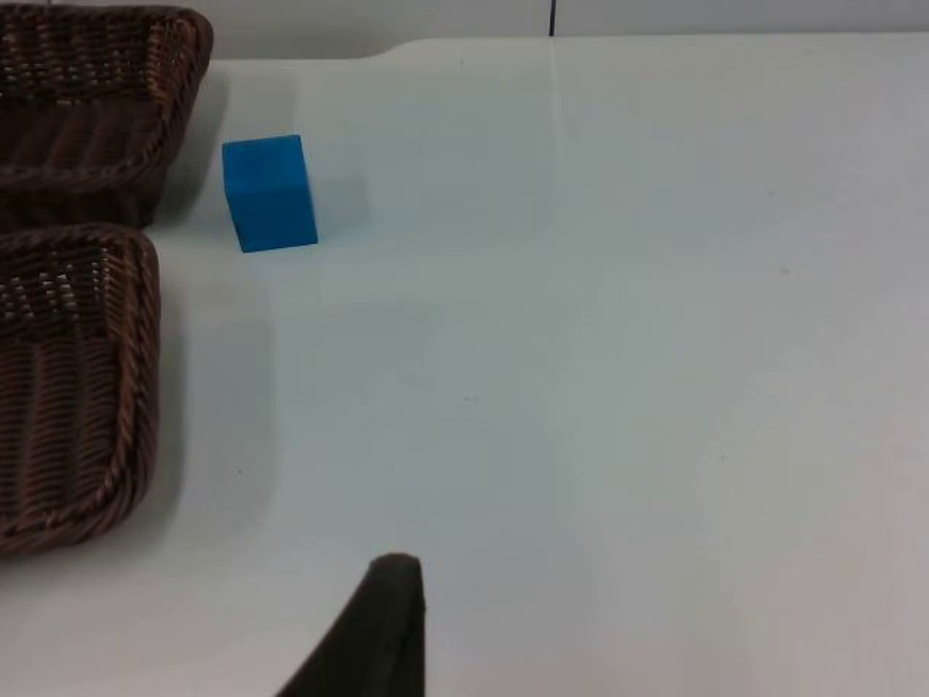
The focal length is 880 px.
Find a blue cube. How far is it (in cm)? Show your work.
Location: (269, 193)
Endpoints: (260, 138), (276, 248)
Size in the image = √((276 − 260)² + (248 − 138)²) = 111 px
True size ≈ 6.9 cm
Depth = focal length × true size / size in the image = 880 × 6.9 / 111 = 54.7 cm
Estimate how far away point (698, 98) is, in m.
0.67
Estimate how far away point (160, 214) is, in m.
0.59
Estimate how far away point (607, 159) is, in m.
0.62
